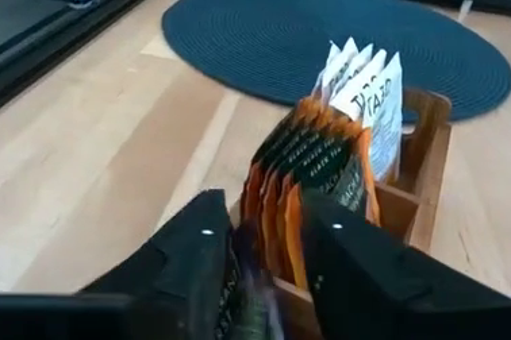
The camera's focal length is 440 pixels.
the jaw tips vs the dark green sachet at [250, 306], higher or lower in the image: higher
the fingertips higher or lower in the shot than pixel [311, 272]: higher
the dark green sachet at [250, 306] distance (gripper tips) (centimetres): 4
